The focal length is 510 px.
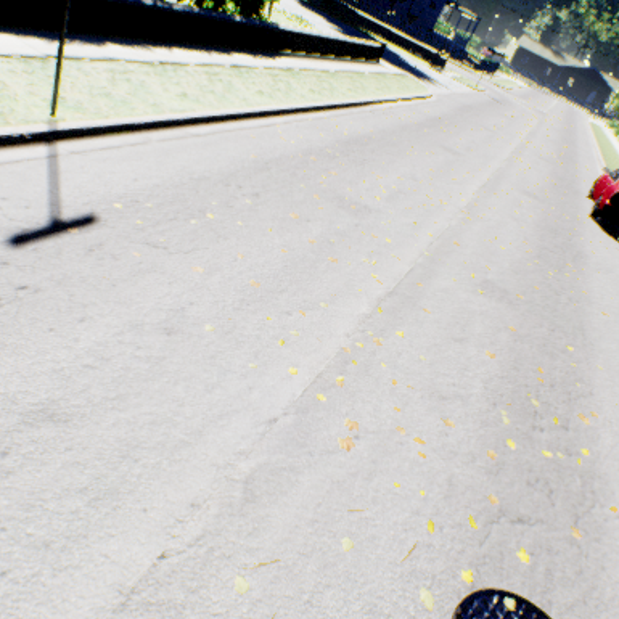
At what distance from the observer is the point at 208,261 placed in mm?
5565

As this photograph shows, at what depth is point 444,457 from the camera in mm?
4521

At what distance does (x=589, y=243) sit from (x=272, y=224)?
9.65 metres

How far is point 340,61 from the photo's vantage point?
19638 millimetres

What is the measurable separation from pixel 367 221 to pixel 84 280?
4.73 metres

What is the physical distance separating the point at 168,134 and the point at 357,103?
849 centimetres

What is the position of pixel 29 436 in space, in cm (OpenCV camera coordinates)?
(-172, 78, 331)

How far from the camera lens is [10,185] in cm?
534

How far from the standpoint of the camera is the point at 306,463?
12.9 ft

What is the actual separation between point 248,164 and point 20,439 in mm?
5830

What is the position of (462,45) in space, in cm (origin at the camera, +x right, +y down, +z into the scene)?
(1894, -3264, 6165)

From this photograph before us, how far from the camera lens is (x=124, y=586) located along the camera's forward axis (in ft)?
9.33

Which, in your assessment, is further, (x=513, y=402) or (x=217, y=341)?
(x=513, y=402)

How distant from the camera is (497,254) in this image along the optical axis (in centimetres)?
930

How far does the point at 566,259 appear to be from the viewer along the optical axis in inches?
424

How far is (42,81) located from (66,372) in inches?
217

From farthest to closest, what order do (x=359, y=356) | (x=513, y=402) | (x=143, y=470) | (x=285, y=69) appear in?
(x=285, y=69)
(x=513, y=402)
(x=359, y=356)
(x=143, y=470)

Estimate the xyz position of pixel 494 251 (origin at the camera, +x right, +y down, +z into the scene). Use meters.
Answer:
(3.46, -1.09, 9.37)

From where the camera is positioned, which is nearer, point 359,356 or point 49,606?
point 49,606

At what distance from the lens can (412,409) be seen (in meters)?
4.88

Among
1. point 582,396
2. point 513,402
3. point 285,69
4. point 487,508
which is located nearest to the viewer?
point 487,508

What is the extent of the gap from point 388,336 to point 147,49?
8.69 meters

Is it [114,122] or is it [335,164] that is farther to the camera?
[335,164]
